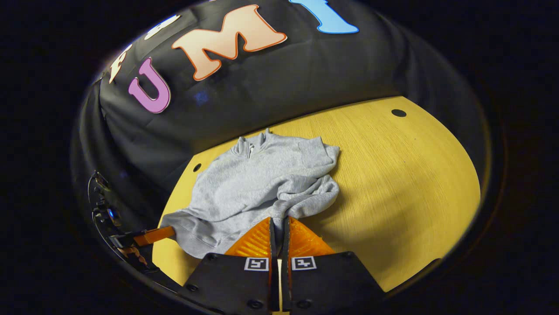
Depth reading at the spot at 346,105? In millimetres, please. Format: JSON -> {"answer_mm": 471}
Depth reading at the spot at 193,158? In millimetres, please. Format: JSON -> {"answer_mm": 704}
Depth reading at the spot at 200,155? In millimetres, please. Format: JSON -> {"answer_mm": 675}
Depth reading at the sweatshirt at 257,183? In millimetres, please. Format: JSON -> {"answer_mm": 310}
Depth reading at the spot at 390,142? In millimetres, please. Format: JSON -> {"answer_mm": 270}
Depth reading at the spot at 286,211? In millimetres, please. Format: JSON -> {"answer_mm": 149}
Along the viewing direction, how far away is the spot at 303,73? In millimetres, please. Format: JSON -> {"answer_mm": 387}
